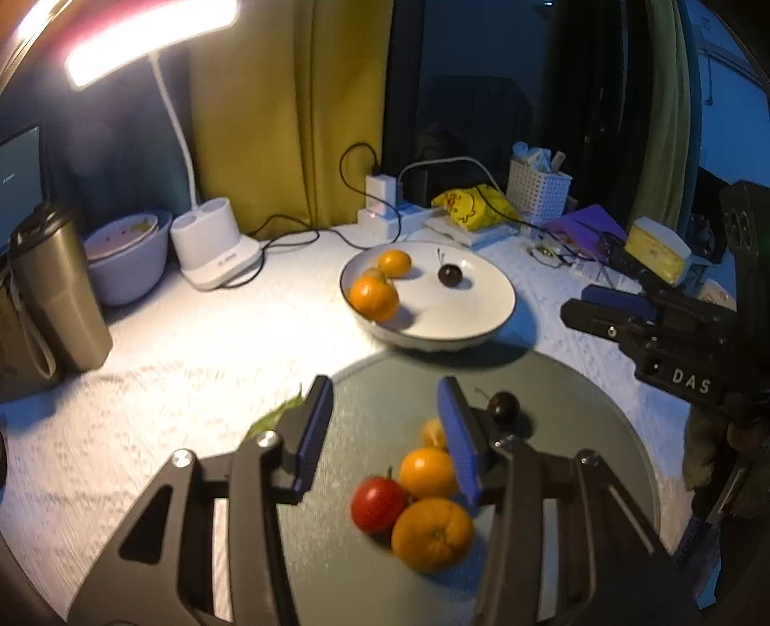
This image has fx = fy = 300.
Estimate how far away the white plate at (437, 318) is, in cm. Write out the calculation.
Actual span ≈ 16.9 cm
Edge pixels: (341, 289), (515, 304)
Span in the image = √((515 - 341)² + (304 - 289)²) = 175 px
Distance = focal length × actual span / span in the image = 300 × 16.9 / 175 = 29.0 cm
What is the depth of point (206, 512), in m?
0.056
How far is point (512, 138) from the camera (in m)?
0.649
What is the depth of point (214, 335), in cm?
25.3
